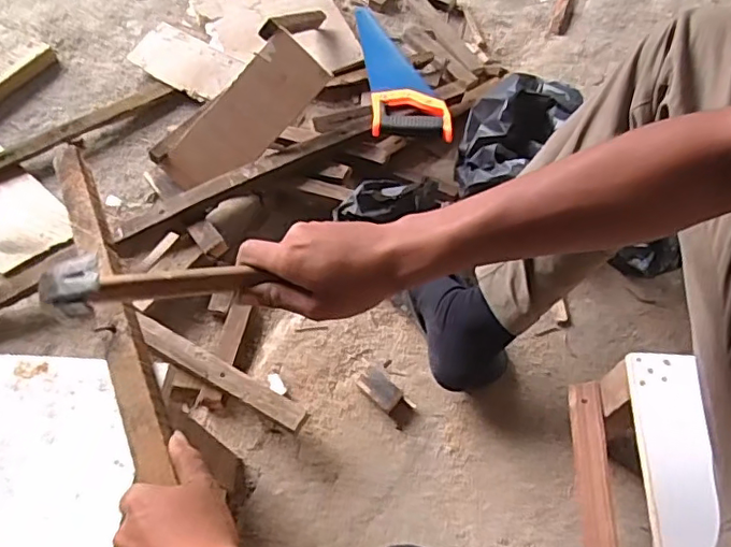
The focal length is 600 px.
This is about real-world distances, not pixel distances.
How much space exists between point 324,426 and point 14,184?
0.64 metres

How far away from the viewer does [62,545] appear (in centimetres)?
48.6

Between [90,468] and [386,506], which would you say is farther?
[386,506]

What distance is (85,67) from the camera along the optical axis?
1099 millimetres

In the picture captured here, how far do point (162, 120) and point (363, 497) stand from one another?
0.70 meters

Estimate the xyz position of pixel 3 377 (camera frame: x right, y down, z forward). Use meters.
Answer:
(-0.322, 0.090, 0.555)

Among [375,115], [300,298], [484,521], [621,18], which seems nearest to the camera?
[300,298]

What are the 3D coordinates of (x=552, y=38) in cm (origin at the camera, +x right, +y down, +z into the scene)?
(35.4, -44.8, 107.9)

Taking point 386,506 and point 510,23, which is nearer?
point 386,506

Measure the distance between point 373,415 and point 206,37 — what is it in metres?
0.76

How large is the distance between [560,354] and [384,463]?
0.27 metres

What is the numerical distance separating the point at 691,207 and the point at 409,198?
1.527ft

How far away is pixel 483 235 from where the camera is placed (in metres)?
0.42

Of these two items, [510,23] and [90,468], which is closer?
[90,468]

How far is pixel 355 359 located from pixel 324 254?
40.4 cm

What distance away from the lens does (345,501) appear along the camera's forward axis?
73.9 cm

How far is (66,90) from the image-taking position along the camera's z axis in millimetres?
1078

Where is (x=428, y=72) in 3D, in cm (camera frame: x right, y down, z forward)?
(11.4, -36.7, 104.5)

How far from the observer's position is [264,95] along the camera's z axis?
0.87 meters

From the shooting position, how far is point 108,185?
976 mm

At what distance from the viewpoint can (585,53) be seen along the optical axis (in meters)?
1.05

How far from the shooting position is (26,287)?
842 mm

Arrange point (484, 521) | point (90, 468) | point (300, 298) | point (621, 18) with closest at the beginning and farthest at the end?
point (300, 298) → point (90, 468) → point (484, 521) → point (621, 18)
